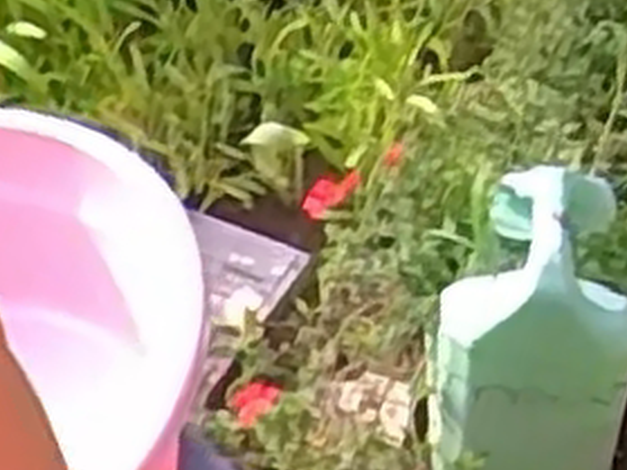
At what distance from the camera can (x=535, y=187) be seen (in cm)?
116.0

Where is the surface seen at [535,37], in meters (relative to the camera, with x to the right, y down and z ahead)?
(0.240, -0.213, 1.477)

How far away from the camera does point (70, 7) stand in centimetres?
154.9

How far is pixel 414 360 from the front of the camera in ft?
4.119

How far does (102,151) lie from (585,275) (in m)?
0.503

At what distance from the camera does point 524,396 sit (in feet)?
3.746

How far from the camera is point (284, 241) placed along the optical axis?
155.9cm

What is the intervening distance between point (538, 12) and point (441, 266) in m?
0.425

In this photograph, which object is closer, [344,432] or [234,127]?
[344,432]

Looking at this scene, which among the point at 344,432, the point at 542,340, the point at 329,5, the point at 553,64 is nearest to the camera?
the point at 542,340

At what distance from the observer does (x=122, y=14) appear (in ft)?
5.269

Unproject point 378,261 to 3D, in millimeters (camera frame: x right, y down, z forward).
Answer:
(59, 24, 1247)

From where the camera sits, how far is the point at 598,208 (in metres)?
1.135

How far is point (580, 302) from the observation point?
3.529 feet

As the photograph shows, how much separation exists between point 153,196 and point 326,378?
0.537m

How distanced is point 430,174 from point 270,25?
0.459 m

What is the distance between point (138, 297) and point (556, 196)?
0.426 m

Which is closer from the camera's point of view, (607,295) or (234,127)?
(607,295)

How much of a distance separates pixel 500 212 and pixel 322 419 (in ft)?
0.871

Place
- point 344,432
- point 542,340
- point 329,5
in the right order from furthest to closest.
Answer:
point 329,5 → point 344,432 → point 542,340

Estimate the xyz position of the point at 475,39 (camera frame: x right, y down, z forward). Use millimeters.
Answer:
(189, -228, 1598)

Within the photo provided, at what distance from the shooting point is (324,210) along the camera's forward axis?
4.324ft

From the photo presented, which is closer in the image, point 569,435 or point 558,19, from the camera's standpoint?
point 569,435
